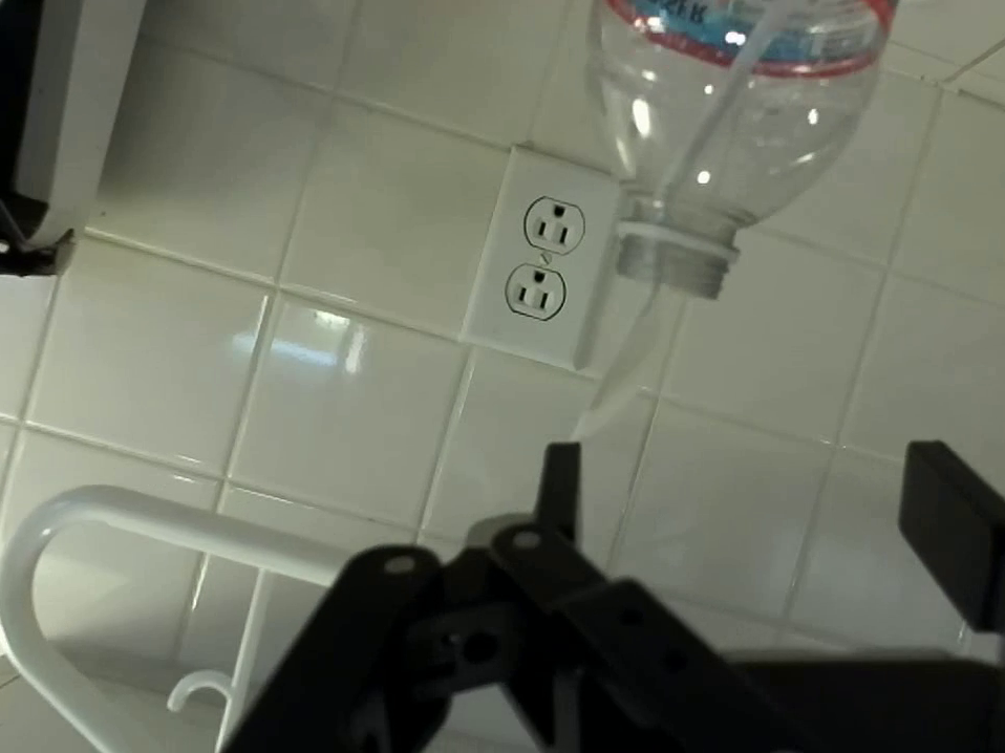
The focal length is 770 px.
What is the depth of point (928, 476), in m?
0.15
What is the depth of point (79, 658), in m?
0.43
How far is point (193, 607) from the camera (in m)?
0.43
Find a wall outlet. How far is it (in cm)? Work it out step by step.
Location: (548, 258)
Opposite edges: (520, 354), (574, 164)
Size in the image = sqrt((574 - 520)^2 + (354 - 164)^2) = 198 px
Actual size: about 11.1 cm
Distance from the camera = focal length * actual size / size in the image = 770 * 11.1 / 198 = 43.2 cm
